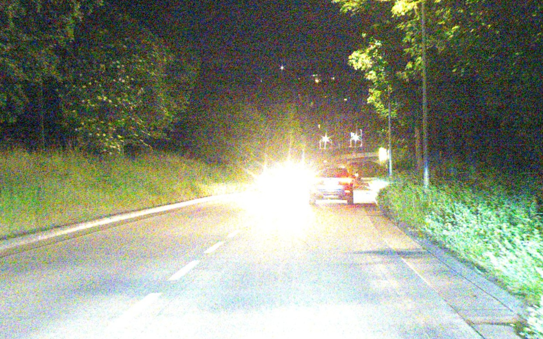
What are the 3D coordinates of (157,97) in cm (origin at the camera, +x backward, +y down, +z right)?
(-5805, -273, -433)

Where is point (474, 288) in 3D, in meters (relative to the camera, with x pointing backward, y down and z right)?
(-18.33, 1.43, 2.46)

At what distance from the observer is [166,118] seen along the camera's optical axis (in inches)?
2288

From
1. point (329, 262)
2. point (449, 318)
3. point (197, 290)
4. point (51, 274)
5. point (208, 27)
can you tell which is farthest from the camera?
point (208, 27)

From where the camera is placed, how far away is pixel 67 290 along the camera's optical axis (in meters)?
18.3

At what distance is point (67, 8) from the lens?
3581cm

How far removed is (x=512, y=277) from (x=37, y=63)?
2330 cm

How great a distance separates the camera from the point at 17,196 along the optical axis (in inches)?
1186

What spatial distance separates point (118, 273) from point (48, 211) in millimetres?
10884

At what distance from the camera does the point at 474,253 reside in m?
20.8

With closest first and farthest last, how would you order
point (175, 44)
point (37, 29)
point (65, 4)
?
1. point (65, 4)
2. point (37, 29)
3. point (175, 44)

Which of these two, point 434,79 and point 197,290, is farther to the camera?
point 434,79

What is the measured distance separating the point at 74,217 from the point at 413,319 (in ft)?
68.4

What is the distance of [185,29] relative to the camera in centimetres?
6325

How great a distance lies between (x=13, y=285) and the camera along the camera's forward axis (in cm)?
1920

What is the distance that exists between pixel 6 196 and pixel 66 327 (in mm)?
15320

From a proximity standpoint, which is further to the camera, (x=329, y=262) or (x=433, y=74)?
(x=433, y=74)

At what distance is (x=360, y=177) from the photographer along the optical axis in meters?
59.8

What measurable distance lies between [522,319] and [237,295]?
398 cm

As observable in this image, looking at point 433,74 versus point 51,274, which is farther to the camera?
point 433,74

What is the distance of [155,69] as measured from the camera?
2170 inches

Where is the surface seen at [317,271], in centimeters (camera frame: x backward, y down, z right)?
(-2145, 143, 64)

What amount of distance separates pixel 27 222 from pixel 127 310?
14128mm
